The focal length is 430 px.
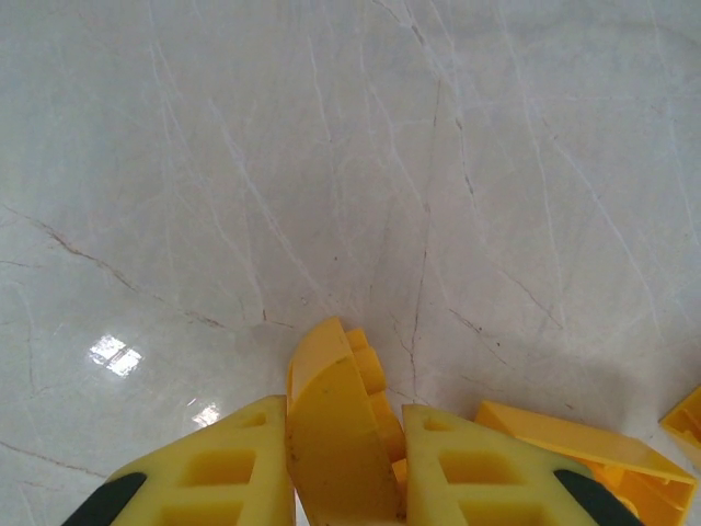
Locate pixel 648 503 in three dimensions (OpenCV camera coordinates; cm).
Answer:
(7.4, 5.8, 10.3)

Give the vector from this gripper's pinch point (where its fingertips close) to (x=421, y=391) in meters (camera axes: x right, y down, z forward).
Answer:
(0.020, -0.001, 0.023)

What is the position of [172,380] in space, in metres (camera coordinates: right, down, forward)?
(-0.044, 0.030, 0.110)

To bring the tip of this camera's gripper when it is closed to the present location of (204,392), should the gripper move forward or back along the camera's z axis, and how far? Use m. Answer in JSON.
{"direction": "forward", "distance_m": 0.018}

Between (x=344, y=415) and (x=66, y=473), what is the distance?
3.23 inches

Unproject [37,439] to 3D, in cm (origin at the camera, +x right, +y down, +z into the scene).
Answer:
(-7.8, 4.5, 10.9)

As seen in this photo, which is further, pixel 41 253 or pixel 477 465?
pixel 41 253

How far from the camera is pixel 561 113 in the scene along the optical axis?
0.363 feet

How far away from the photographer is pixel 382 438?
0.08 metres

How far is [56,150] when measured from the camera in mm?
101

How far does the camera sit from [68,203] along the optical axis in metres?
0.10

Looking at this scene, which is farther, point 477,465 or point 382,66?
point 382,66

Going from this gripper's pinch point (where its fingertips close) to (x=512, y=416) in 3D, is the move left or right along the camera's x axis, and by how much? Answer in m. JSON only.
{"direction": "right", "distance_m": 0.041}

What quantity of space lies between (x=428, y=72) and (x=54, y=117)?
91 mm

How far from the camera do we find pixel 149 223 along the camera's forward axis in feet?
0.34

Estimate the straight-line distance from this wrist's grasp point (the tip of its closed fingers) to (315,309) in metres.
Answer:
0.03

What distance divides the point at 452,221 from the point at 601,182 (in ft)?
0.14

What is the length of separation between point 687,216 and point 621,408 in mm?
57

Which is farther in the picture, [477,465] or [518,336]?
[518,336]

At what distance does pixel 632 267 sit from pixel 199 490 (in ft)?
0.39

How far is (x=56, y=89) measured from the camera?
0.328 ft

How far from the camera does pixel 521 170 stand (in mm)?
111

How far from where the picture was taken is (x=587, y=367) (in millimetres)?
119

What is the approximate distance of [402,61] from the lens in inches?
4.17

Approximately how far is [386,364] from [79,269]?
0.08m
